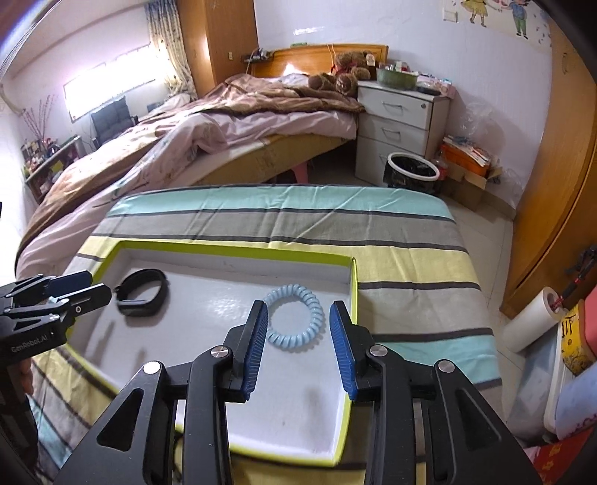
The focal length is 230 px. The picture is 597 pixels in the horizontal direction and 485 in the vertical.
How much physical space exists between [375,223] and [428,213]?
0.080m

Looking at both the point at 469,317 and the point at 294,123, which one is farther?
the point at 294,123

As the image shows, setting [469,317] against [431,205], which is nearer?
[469,317]

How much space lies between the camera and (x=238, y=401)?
65 mm

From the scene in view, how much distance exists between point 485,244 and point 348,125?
2.984 feet

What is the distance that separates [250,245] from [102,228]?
0.314 meters

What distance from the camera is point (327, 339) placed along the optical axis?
165mm

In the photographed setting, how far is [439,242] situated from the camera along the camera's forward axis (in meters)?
0.223

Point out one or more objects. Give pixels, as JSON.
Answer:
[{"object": "light blue spiral bracelet", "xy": [293, 316]}]

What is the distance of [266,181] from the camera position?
1.004 metres

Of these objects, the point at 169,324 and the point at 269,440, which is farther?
the point at 169,324

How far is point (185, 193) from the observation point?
0.331 m

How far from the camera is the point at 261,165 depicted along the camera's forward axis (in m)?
0.849

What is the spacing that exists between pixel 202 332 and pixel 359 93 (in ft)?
3.904

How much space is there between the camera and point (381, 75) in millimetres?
785

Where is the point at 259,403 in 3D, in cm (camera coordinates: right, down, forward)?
(-2.6, 10.8, 13.4)

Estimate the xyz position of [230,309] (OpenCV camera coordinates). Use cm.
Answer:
(-5.8, 5.1, 18.9)

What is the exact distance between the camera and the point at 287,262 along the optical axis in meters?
0.195
